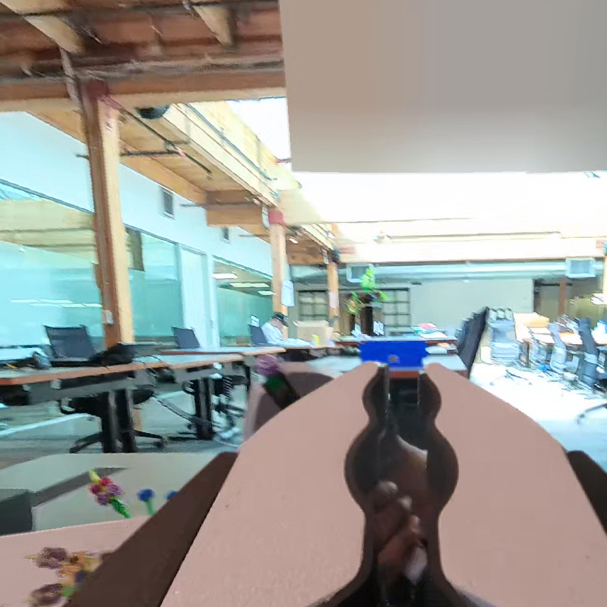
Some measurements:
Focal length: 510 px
distance camera to the point at (50, 36):
15.5 ft
estimated depth of the point at (53, 356):
13.6 ft
lens-to-point at (46, 365) distance:
9.0 ft
closer: the point at (441, 343) or the point at (567, 517):
the point at (567, 517)
distance between the point at (441, 343) and the point at (8, 519):
9.4 ft
d(the point at (567, 517), the point at (46, 365)):
9.7 ft
estimated depth of the point at (8, 519):
1.5 ft
